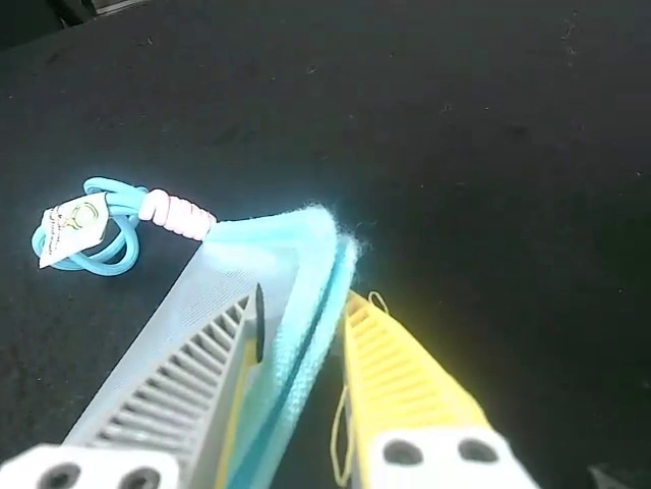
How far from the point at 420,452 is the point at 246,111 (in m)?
0.261

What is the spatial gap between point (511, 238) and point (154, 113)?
0.234 metres

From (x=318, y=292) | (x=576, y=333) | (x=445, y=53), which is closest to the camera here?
(x=318, y=292)

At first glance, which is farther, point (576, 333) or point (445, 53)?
point (445, 53)

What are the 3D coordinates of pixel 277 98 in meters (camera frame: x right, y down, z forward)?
(-0.025, -0.093, 0.306)

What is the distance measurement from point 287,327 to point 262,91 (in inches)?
8.54

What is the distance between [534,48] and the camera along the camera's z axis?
1.027 ft

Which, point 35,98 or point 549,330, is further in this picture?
point 35,98

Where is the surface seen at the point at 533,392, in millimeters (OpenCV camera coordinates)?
(100, 70, 213)

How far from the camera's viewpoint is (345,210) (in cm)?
26.4

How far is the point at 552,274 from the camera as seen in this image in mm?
239

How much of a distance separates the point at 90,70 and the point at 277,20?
138mm

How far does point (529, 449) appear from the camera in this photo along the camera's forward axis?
202mm

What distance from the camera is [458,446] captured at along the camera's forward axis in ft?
0.260

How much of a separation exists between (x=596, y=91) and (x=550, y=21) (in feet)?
0.221

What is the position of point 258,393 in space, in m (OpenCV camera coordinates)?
(-0.015, 0.042, 0.127)

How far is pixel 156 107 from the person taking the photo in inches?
12.14

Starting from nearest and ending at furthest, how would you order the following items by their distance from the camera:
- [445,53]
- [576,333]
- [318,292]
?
[318,292] → [576,333] → [445,53]

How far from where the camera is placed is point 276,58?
323 mm

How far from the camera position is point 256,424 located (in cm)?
12.3

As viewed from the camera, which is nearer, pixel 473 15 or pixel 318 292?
pixel 318 292

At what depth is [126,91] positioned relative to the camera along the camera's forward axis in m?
0.316

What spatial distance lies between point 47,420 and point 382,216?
197 millimetres
